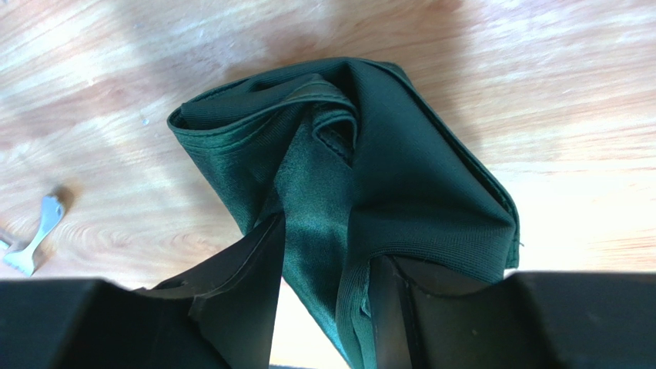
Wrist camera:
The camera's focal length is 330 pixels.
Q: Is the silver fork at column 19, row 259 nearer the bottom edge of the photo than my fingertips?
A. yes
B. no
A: A
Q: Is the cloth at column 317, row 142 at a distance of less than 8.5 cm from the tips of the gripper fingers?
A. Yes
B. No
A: A
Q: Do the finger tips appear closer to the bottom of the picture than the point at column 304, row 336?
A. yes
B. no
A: B
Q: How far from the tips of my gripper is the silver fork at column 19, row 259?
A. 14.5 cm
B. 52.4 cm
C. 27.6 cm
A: C
